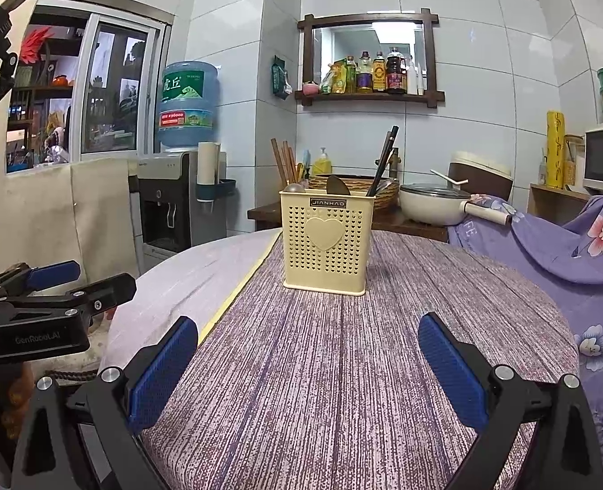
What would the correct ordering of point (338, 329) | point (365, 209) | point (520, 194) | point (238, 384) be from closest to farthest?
point (238, 384) → point (338, 329) → point (365, 209) → point (520, 194)

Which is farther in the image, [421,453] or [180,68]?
[180,68]

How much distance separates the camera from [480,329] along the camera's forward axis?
11.99 inches

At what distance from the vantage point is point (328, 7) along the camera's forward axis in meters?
1.152

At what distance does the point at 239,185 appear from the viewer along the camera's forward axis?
47.68 inches

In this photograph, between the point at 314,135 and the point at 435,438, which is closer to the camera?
the point at 435,438

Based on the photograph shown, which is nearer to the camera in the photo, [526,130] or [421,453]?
[421,453]

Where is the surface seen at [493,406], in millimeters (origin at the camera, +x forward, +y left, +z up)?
(54, -54, -47)

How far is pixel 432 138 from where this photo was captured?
1181 mm

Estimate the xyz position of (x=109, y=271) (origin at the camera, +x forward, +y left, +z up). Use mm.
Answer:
(1025, 866, -127)

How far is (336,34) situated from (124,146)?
1259 millimetres

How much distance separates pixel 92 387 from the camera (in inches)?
2.22

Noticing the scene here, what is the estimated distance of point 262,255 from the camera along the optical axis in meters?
0.594

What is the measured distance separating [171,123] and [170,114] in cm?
4.5

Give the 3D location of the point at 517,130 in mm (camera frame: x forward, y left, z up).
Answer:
(972, -1074, 562)

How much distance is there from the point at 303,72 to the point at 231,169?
698 mm

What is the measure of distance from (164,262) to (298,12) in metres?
1.581

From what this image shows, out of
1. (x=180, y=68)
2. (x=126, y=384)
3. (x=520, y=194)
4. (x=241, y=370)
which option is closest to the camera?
(x=126, y=384)

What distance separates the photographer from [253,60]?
1.017m

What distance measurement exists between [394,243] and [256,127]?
78.4 centimetres

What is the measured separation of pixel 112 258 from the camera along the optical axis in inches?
40.63

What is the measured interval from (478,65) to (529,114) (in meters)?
0.364

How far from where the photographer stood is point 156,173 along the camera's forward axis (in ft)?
3.324
